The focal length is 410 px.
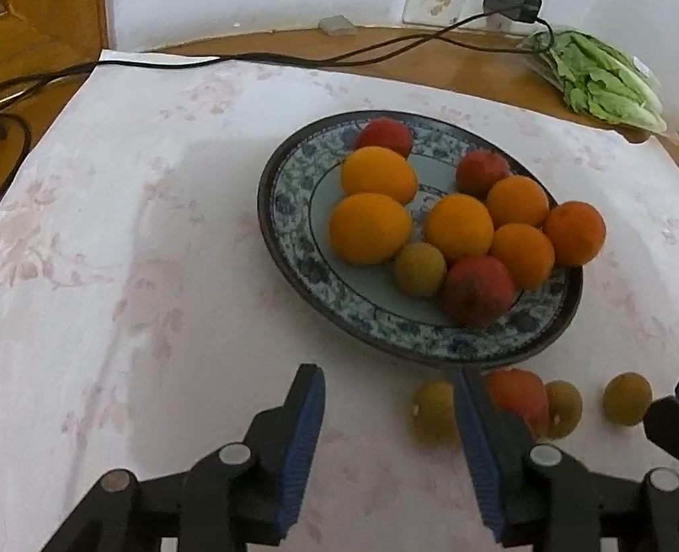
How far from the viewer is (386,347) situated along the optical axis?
15.0cm

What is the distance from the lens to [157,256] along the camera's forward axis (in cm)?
17.9

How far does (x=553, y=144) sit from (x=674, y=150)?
30.4cm

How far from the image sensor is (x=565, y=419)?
142 millimetres

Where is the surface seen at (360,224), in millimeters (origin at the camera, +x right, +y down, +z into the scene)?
(9, -21, 171)

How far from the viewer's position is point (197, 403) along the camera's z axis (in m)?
0.144

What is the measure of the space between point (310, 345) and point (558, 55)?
446 millimetres

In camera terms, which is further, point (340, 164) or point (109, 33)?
point (109, 33)

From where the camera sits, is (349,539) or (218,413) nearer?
(349,539)

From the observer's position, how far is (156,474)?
12.5 centimetres

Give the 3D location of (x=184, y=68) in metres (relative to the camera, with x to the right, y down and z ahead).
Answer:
(-0.130, -0.166, 0.286)

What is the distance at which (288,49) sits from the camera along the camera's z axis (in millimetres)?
340

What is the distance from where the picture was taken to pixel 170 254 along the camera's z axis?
18.1 cm

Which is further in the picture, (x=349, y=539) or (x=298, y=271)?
(x=298, y=271)

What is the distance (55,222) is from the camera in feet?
0.584

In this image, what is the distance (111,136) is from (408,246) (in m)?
0.199

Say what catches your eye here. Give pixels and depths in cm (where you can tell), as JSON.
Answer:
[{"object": "red fruit", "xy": [520, 393], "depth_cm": 13.5}, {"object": "blue-patterned plate", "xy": [295, 188], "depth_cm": 20.6}, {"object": "black cable", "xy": [270, 59]}]

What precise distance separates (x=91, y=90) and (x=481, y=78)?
36.8 cm
